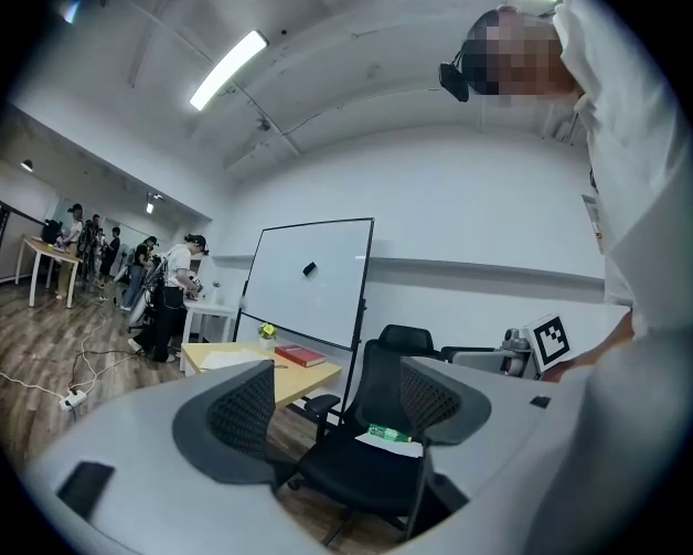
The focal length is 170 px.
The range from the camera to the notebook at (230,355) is 0.7 meters.
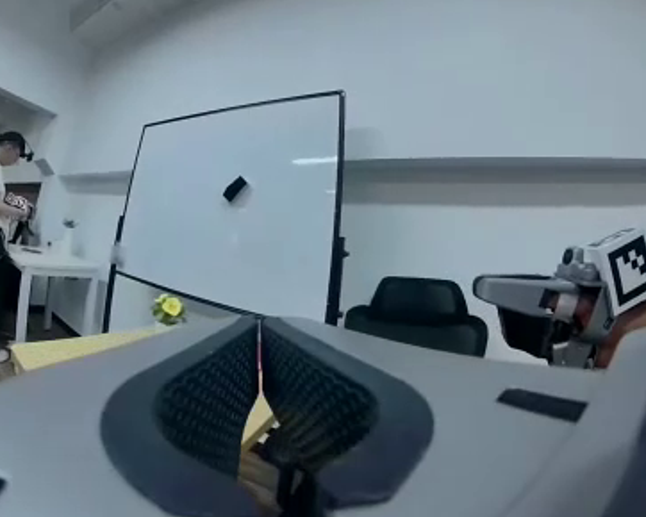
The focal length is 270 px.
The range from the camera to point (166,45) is 1.5 meters.
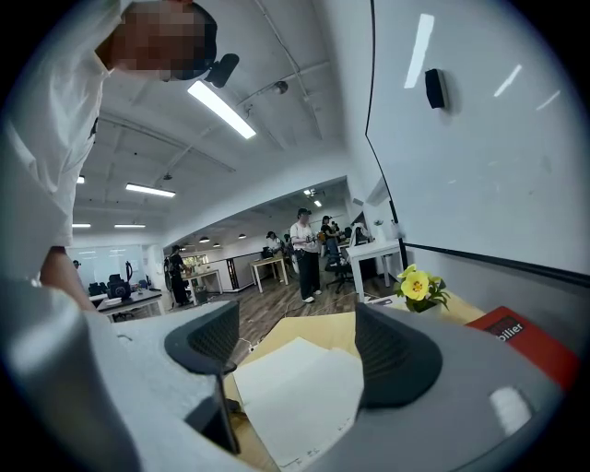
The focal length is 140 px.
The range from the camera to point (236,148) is 2.9 meters.
